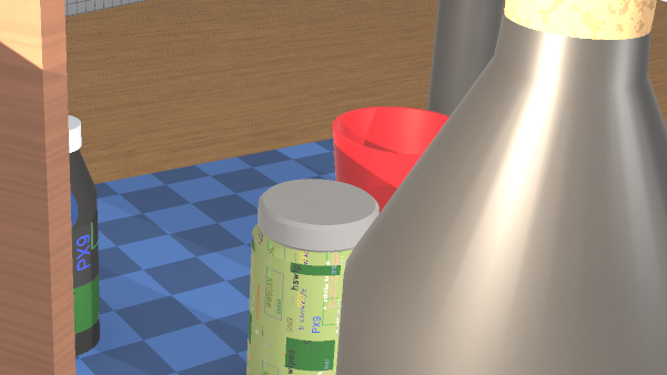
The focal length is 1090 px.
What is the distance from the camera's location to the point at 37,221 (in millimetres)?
416

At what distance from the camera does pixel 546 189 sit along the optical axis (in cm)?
21.3

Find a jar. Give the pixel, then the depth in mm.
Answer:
(300, 296), 546 mm

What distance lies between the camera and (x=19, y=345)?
44.3 cm

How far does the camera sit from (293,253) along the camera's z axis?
54.2 centimetres

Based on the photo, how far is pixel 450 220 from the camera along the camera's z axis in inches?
8.71

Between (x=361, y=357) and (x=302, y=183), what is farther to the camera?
(x=302, y=183)

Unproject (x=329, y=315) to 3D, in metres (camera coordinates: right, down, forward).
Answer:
(-0.002, 0.064, 0.550)

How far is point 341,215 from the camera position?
54.6 cm

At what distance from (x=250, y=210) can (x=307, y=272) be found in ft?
0.995

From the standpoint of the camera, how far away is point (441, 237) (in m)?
0.222

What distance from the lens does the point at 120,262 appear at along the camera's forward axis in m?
0.746

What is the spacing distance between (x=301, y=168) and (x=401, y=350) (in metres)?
0.704

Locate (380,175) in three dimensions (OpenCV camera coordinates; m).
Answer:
(0.028, -0.007, 0.660)
